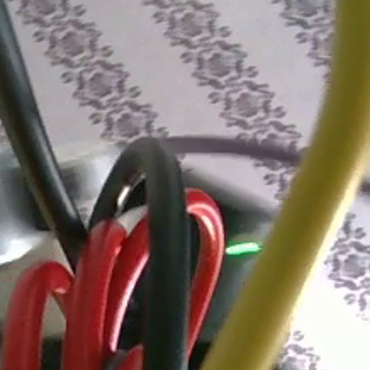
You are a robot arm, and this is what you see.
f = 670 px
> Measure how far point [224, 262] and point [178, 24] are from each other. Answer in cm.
60.7 cm.
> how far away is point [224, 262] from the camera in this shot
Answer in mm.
268 mm.
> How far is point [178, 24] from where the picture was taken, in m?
0.831 m.
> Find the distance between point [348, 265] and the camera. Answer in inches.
33.5 in.
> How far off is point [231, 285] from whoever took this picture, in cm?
26.7 cm.
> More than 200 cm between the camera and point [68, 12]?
No.
